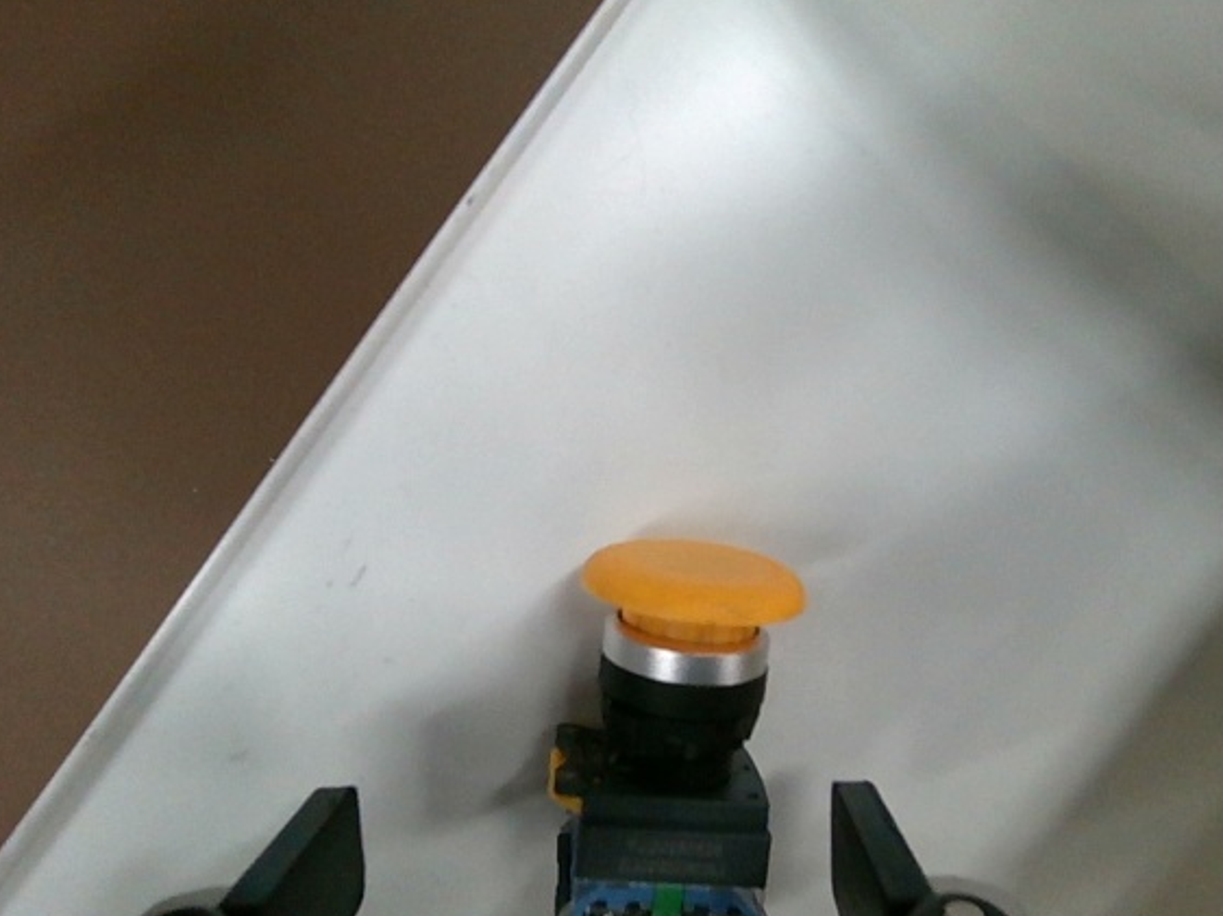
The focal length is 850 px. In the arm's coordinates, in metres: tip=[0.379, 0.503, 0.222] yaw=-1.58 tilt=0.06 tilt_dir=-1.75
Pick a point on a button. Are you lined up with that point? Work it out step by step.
Button: at (677, 773)
Spot straight below the gripper: (595, 801)
Error right in the picture ≈ 0.014 m
Error up in the picture ≈ 0.016 m
Picture right, in the arm's axes = (cos(yaw), sin(yaw)) = (cos(-1.58), sin(-1.58)) = (-0.009, -1.000)
Picture up, in the arm's axes = (-sin(yaw), cos(yaw)) = (1.000, -0.009)
Move = error right × picture right + error up × picture up = 0.014 × (-0.009, -1.000) + 0.016 × (1.000, -0.009) = (0.016, -0.014) m
Goal = tip + move = (0.379, 0.503) + (0.016, -0.014) = (0.395, 0.489) m
Length of the move = √(0.016² + (-0.014)²) = 0.021 m
Lined up (within 0.02 m)? 0.021 ≥ 0.02, so no
